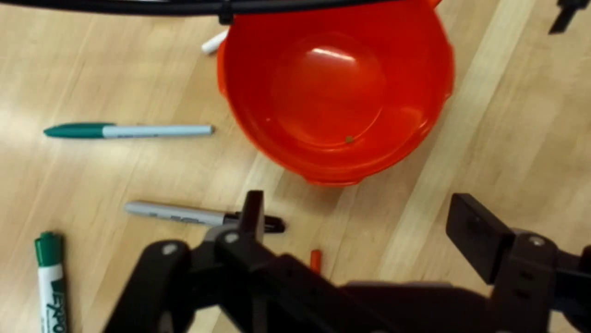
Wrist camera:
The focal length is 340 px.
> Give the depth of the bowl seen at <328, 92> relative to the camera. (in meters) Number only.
0.279
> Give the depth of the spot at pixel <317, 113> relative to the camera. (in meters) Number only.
0.280
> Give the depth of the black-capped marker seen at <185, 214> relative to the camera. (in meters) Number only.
0.285
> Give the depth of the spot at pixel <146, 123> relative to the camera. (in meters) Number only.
0.297
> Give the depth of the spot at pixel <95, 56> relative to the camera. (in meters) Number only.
0.298
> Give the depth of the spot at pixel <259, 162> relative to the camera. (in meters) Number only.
0.293
